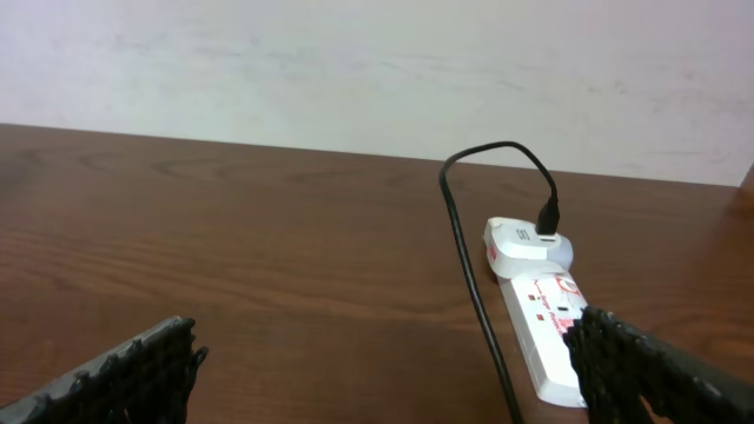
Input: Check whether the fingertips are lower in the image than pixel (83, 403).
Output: No.
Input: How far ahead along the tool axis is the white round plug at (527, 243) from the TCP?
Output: Around 220 millimeters to go.
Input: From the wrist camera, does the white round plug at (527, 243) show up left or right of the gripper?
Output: right
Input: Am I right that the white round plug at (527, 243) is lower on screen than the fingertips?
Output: No.
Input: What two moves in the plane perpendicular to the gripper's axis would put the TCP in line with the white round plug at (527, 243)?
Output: It's 132 millimeters right and 93 millimeters down.
